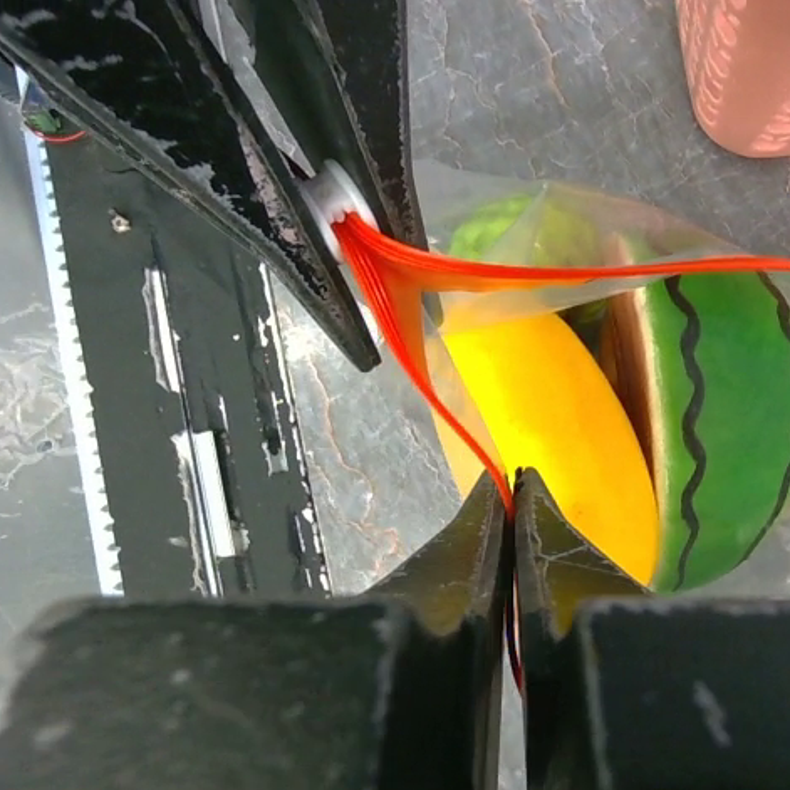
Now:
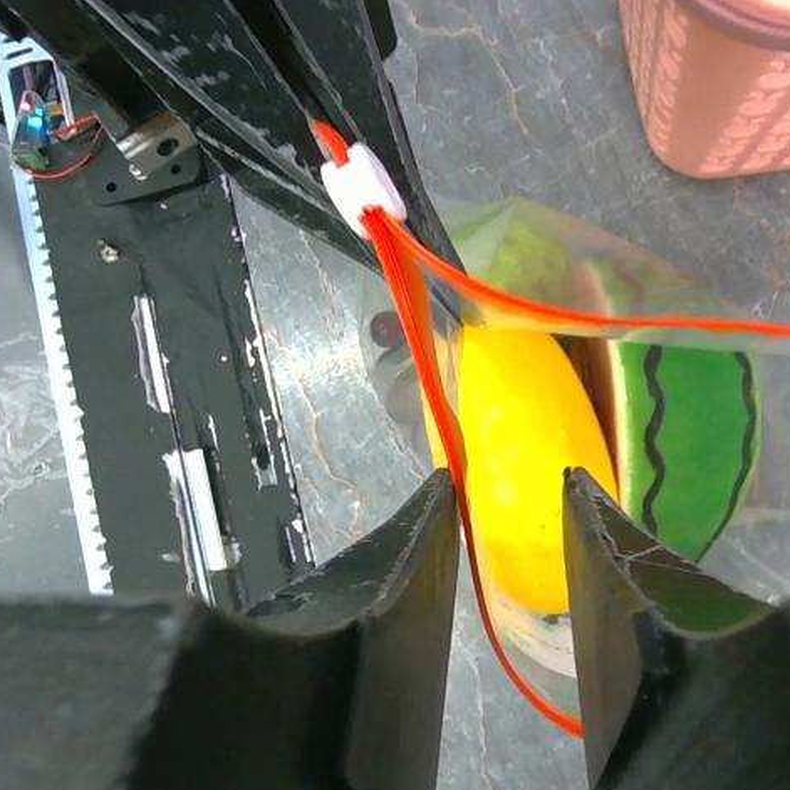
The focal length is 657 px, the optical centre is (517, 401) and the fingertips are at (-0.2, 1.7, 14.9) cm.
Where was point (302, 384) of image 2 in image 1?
[316, 368]
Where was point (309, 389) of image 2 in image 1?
[323, 373]
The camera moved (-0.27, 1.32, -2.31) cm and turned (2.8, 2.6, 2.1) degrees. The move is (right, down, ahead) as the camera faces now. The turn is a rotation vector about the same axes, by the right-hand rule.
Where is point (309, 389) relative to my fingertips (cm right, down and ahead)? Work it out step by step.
Same point in image 1: (323, 373)
Lens distortion: small
Without the rotation = (323, 373) rotated by (-2.8, -2.6, -2.1) degrees = (290, 413)
Shift in y = 413 − 389 = 24 px
Pixels from centre = 413 − 401 = 12 px
Depth = (focal length × move down − pixels from centre × move ahead) ÷ shift = (657 × 1.32 − 12 × (-2.31)) ÷ 24 = (867.24 − (-27.72)) ÷ 24 = 894.96 ÷ 24 = 37.3 cm
Right of the camera = (x − centre x) × depth ÷ focal length = (309 − 517) × 37.3 ÷ 657 = -11.8 cm
Down from the camera = (y − centre y) × depth ÷ focal length = (389 − 401) × 37.3 ÷ 657 = -0.7 cm
Offset = (right, down, depth) − fingertips = (-11.8, -0.7, 37.3) − (-0.2, 1.7, 14.9) = (-11.6, -2.4, 22.4) cm
Would the fingertips close on that exact spot? no
